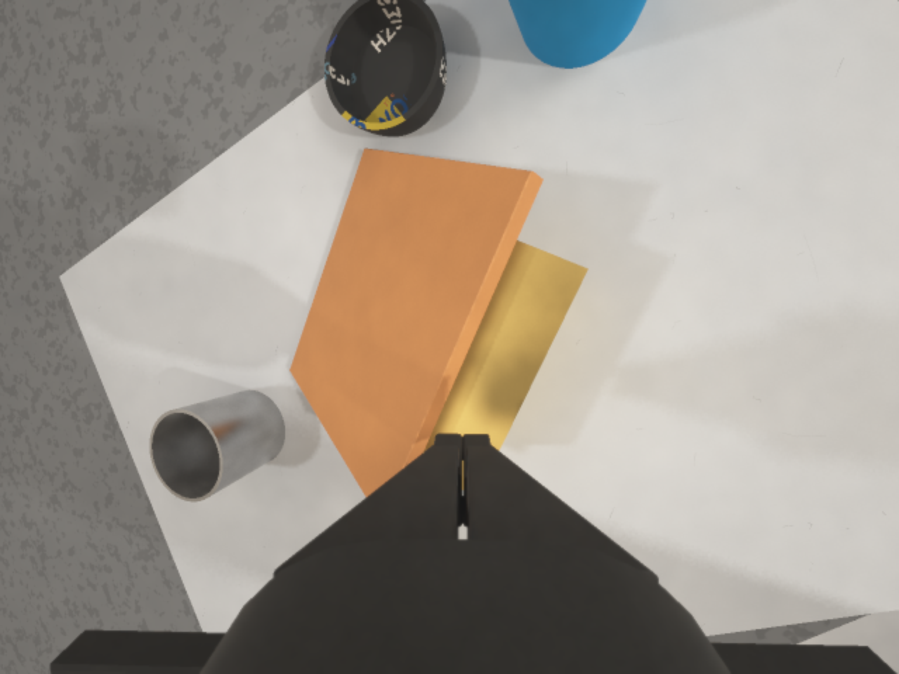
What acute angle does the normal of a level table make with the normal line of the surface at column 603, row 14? 82°.
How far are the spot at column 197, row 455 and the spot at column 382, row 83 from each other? 25.7 cm.
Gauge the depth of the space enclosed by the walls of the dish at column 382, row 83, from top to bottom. 1.7 cm.
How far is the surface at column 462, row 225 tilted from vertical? 57°.
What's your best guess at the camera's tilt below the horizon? 73°.
